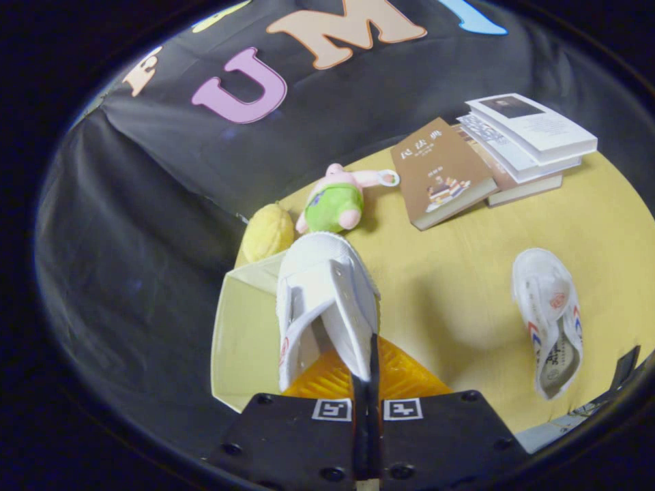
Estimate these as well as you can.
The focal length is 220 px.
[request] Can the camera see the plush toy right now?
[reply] yes
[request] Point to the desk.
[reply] (471,273)
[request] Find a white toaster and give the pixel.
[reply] not in frame
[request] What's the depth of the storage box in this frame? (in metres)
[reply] approx. 0.380 meters
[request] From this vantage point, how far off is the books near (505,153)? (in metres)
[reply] approx. 0.268 meters
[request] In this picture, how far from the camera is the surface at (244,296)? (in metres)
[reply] approx. 0.415 meters
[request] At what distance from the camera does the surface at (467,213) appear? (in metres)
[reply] approx. 0.341 meters
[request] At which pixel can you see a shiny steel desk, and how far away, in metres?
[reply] no shiny steel desk in view
